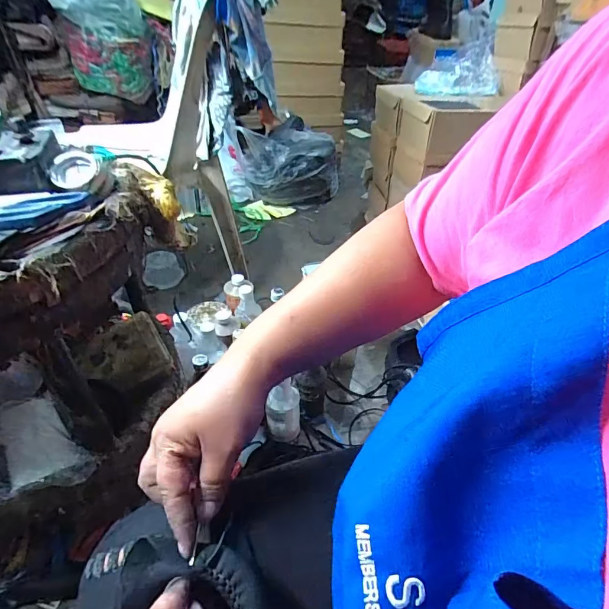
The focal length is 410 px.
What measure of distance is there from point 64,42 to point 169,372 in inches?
60.03

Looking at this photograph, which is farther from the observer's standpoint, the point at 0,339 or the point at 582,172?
the point at 0,339

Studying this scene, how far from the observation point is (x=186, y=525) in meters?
0.274

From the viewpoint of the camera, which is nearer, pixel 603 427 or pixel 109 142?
pixel 603 427

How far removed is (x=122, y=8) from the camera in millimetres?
1472

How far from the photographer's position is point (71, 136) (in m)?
1.093

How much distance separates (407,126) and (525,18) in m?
0.418

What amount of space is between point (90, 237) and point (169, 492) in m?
0.254

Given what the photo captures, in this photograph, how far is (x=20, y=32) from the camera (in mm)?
1444

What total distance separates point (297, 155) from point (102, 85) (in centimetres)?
73.4

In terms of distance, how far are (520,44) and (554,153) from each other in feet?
3.992

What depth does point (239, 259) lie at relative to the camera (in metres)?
1.131

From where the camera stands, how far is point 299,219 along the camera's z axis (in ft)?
5.333

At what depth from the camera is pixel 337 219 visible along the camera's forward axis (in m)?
1.576

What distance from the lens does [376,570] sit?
6.46 inches

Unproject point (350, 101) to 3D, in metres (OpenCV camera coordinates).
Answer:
(0.284, -1.177, 2.454)

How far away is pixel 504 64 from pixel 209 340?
1117mm

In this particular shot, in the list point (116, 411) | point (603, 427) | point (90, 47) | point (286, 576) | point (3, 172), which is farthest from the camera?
point (90, 47)

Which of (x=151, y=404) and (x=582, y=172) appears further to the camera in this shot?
(x=151, y=404)

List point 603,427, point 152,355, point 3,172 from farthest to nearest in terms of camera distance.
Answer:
point 152,355
point 3,172
point 603,427

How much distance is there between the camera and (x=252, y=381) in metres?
0.294

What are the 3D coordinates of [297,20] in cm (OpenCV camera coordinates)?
(-1.7, -103.8, 157.6)

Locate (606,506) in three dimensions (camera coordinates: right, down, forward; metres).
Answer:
(0.111, 0.074, 0.136)
